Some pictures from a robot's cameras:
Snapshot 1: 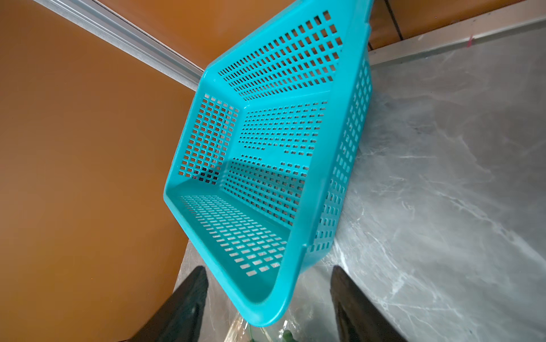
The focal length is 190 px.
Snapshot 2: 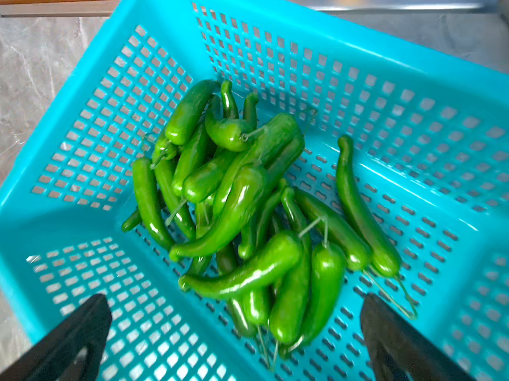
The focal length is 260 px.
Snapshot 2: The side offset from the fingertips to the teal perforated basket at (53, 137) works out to 6.0 inches to the left.
